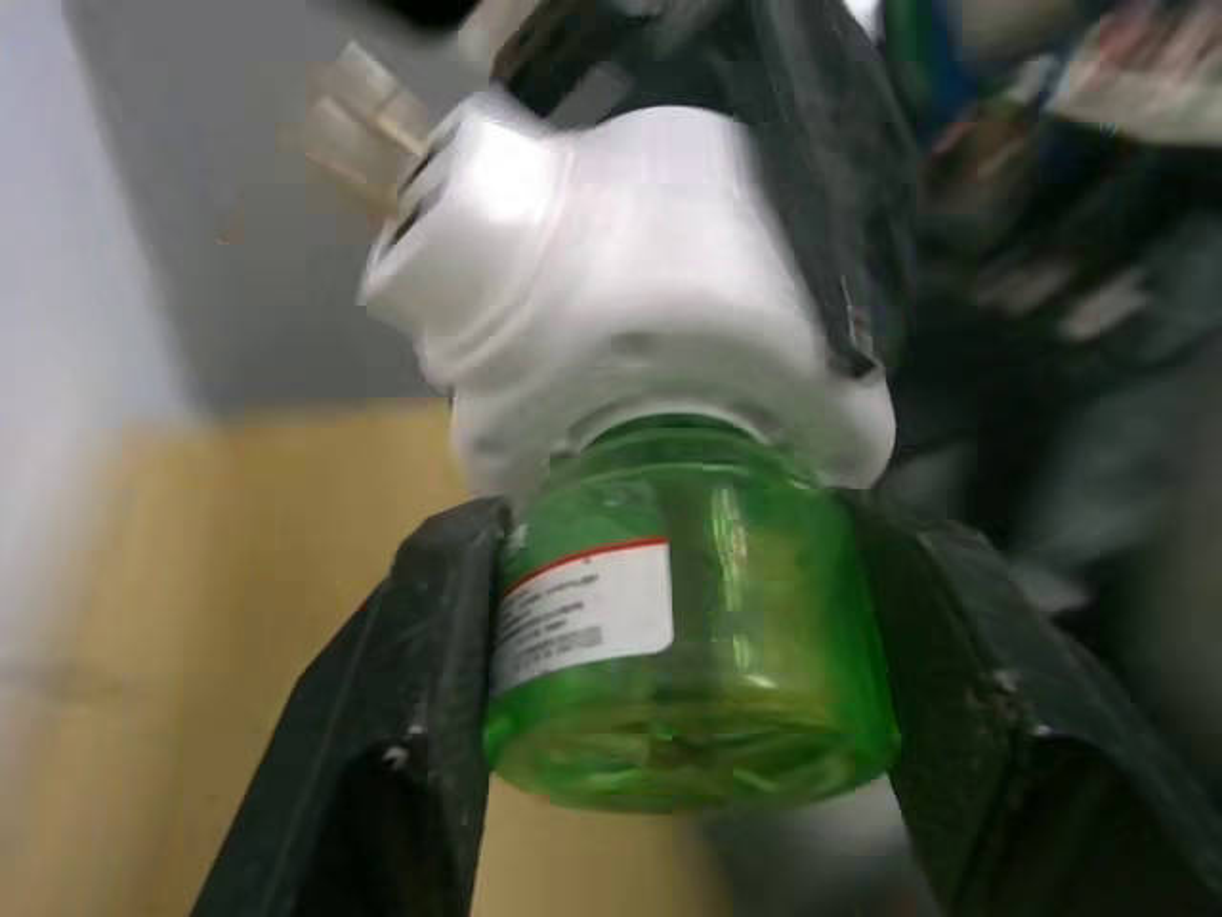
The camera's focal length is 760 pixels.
The width of the half-hidden green bottle is 1.5 inches.
Relative to the camera, the half-hidden green bottle sits at a depth of 2.6 inches.
